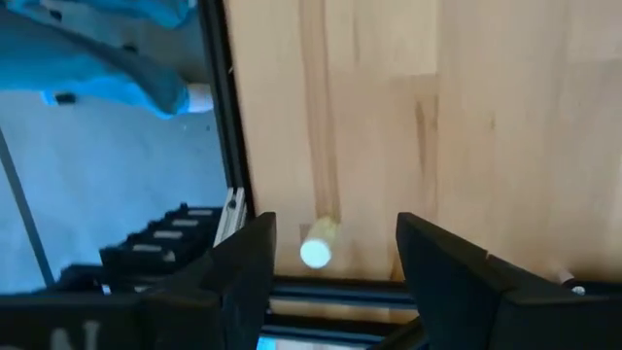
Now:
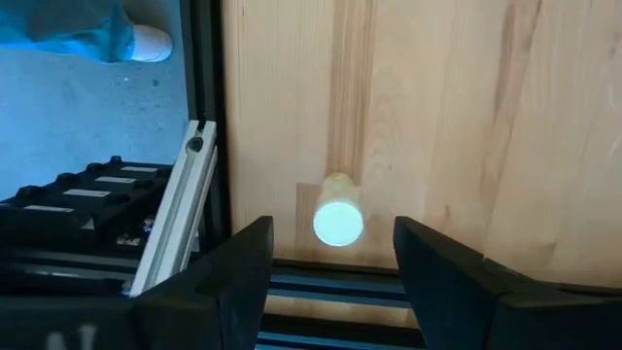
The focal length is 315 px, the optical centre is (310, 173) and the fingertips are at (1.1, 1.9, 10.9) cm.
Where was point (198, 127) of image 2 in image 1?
[233, 192]
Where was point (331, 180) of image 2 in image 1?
[321, 220]
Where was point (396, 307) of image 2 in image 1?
[381, 308]
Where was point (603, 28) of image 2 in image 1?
[482, 110]
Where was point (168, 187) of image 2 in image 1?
[217, 233]
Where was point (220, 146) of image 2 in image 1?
[248, 201]
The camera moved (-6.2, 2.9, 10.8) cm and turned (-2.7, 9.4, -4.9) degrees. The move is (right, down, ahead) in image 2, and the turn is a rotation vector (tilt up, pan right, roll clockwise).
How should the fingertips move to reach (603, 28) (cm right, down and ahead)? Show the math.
Match in image 1: (482, 110)
Lens distortion: small
With the camera's turn undone = (482, 110) rotated by (2.7, -9.4, 4.9) degrees = (426, 111)
Shift in x = 426 - 603 = -177 px
Pixels from centre = 426 - 310 = 116 px
Depth = (focal length · move right - pixels from centre · move ahead) / shift = (315 · (-6.2) - 116 · 10.8) / (-177) = (-1953 - 1252.8) / (-177) = -3205.8 / (-177) = 18.1 cm
Right of the camera ≈ 17.1 cm
Down from the camera ≈ -8.4 cm
From the fingertips = (right, down, depth) - fingertips = (17.1, -8.4, 18.1) - (1.1, 1.9, 10.9) = (16.0, -10.3, 7.2) cm
If I closed now, would that point be between the fingertips? no
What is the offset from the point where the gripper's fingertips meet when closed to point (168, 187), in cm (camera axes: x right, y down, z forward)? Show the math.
Match in image 1: (217, 233)
Lens distortion: small, but the shift is too small to rely on once the turn is undone
Depth ≈ 19.4 cm
Right of the camera = (x - centre x) · depth / focal length = (168 - 310) · 19.4 / 315 = -8.7 cm
Down from the camera = (y - centre y) · depth / focal length = (187 - 173) · 19.4 / 315 = 0.9 cm
From the fingertips = (right, down, depth) - fingertips = (-8.7, 0.9, 19.4) - (1.1, 1.9, 10.9) = (-9.8, -1.0, 8.5) cm
If I closed now, would that point be between the fingertips? no
